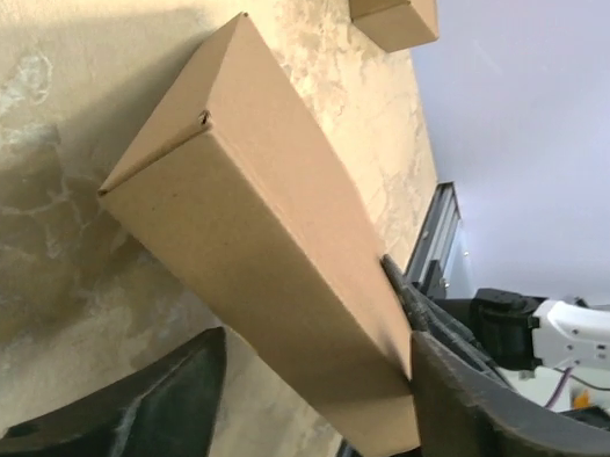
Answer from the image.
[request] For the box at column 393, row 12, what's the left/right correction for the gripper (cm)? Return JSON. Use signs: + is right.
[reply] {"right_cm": 6.3}
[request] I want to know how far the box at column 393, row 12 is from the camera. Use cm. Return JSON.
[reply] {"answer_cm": 43.4}
